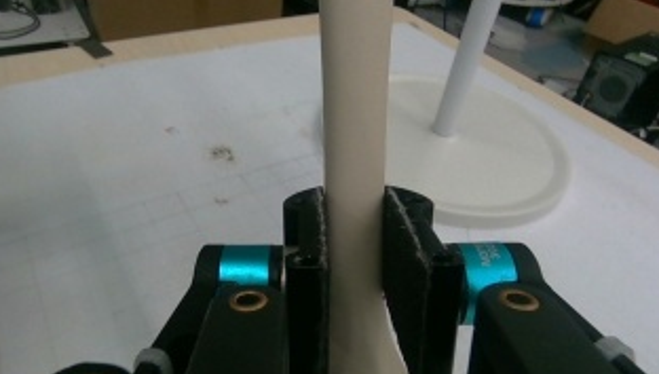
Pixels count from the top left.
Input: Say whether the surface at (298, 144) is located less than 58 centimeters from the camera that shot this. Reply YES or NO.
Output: YES
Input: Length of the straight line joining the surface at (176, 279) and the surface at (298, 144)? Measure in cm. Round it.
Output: about 16 centimeters
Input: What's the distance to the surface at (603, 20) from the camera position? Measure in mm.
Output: about 2437 millimeters
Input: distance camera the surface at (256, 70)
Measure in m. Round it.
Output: about 0.47 meters
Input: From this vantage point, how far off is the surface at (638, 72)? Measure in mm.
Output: about 1447 millimeters
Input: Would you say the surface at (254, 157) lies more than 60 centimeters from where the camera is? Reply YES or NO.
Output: NO
